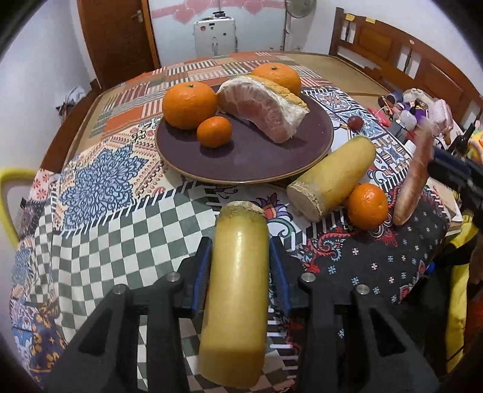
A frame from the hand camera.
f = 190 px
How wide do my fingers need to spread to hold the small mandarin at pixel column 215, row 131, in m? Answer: ~0.034 meters.
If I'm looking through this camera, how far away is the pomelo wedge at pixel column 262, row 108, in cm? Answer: ~16.7 centimeters.
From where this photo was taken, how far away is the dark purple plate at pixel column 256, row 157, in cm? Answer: ~17.0 centimeters.
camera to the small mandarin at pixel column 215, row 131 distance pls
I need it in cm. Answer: ~15.9 centimeters.
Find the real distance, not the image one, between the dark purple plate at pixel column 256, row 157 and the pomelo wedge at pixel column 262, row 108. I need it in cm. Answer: ~5.0 centimeters.
